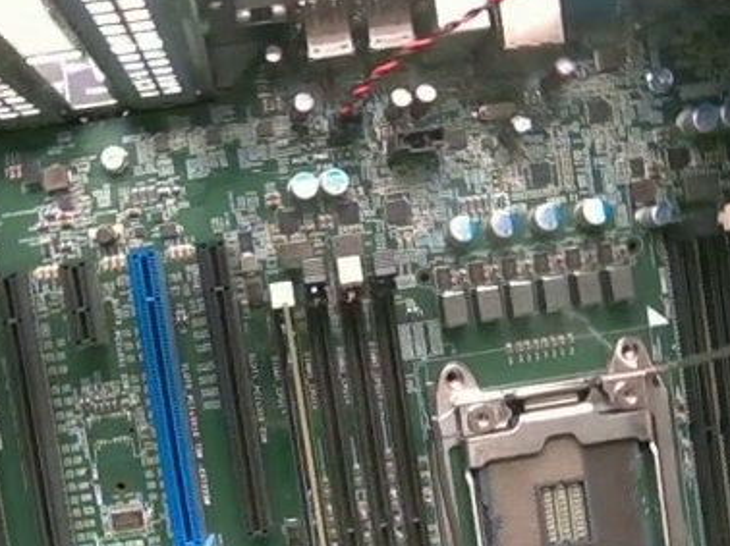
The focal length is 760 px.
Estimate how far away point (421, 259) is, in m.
0.236
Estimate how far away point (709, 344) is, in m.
0.240
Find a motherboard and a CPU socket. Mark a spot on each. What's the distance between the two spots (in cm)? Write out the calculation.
Motherboard: pixel (209, 346), depth: about 23.5 cm
CPU socket: pixel (570, 460), depth: about 23.6 cm
Difference in the image plane: about 11.8 cm
Depth difference = 23.6 - 23.5 = 0.1 cm
Distance = sqrt(difference in the image plane^2 + depth difference^2) = sqrt(11.8^2 + 0.1^2) = 11.8 cm
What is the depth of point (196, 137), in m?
0.233
